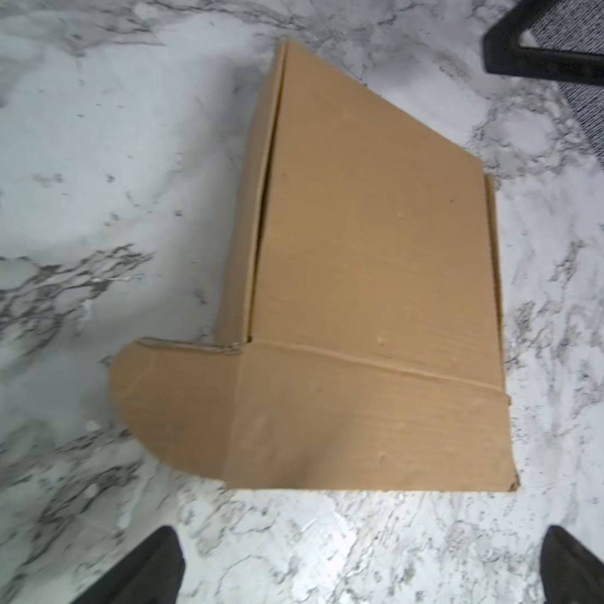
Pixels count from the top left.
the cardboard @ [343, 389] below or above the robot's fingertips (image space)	above
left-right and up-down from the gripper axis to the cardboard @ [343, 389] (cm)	left 0.4, up 0.2
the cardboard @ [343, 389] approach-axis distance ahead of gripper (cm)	6.2
